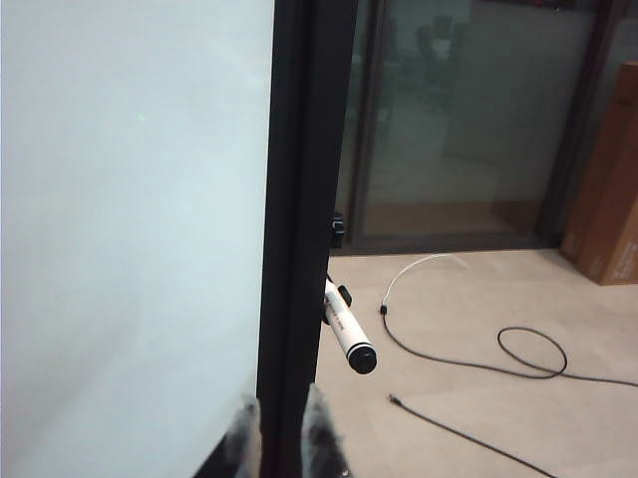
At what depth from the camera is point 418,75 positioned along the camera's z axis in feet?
6.28

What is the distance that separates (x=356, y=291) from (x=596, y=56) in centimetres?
151.5

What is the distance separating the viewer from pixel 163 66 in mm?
210

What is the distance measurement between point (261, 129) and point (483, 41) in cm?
197.9

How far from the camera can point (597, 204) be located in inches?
86.92

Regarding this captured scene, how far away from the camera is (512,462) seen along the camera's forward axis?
1.19 metres

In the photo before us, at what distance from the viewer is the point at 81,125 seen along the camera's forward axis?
0.697 feet

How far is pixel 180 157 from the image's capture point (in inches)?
9.04

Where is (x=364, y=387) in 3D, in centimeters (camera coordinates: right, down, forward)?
(12.2, 46.4, 140.1)

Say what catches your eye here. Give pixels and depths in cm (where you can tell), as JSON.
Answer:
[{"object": "glass door", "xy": [448, 119]}, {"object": "pen", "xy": [346, 337], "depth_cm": 24.7}]

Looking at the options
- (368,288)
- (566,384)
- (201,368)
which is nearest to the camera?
(201,368)

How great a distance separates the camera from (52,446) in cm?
28.5

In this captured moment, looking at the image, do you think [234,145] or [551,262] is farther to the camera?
[551,262]

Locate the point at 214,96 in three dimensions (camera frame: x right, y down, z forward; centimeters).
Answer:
(-5.3, -6.9, 22.1)

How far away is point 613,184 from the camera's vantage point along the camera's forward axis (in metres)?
2.11

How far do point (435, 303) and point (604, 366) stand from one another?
62.9 centimetres

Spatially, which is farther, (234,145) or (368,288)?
(368,288)

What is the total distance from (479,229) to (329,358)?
4.136ft
